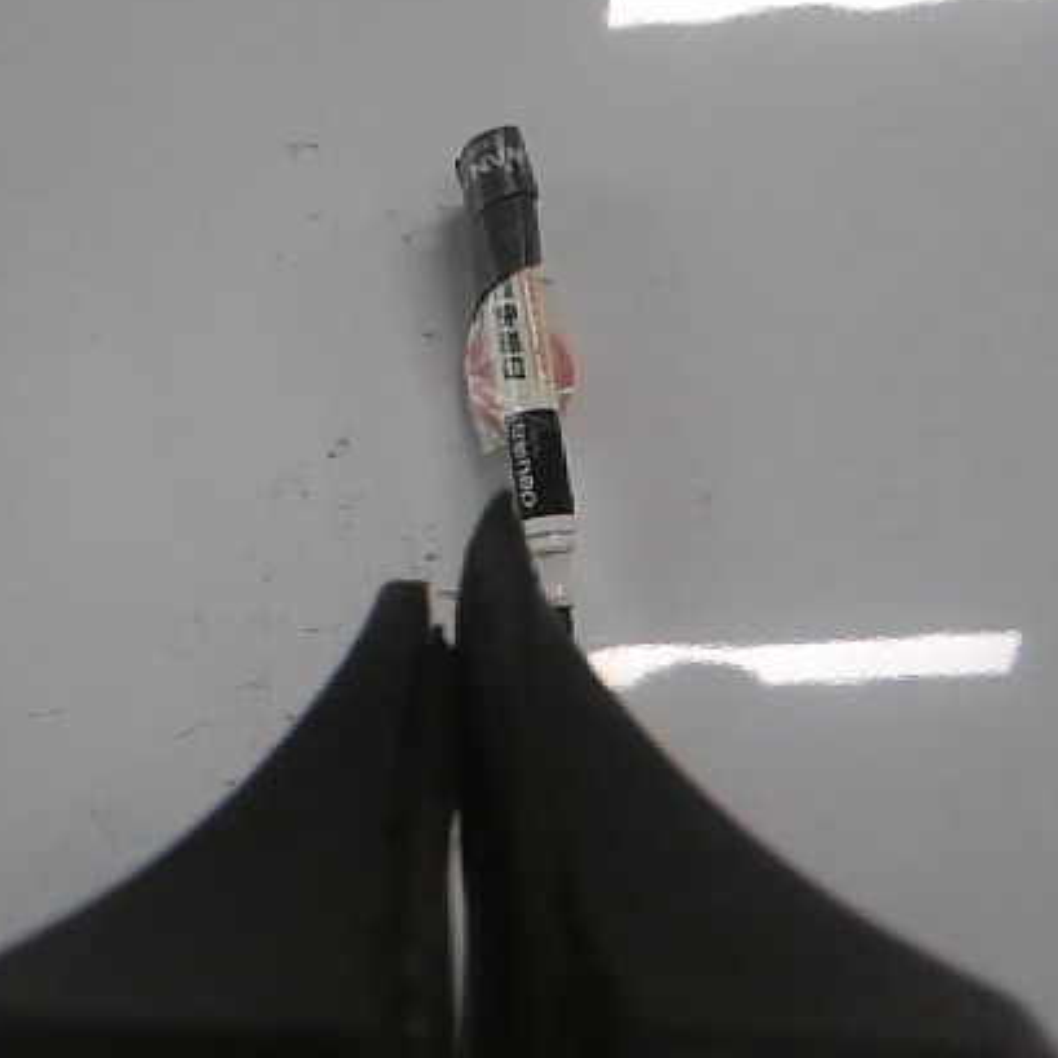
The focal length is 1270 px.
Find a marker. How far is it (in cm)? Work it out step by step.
Pixel: (518, 366)
Edge pixels: (468, 385), (571, 371)
Size in the image = sqrt((571 - 468)**2 + (385 - 371)**2) = 104 px
Physical size ~ 2.8 cm
Depth = focal length * physical size / size in the image = 1270 * 2.8 / 104 = 34.2 cm
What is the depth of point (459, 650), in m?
0.120
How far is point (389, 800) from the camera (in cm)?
8.1
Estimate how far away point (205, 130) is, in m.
0.379
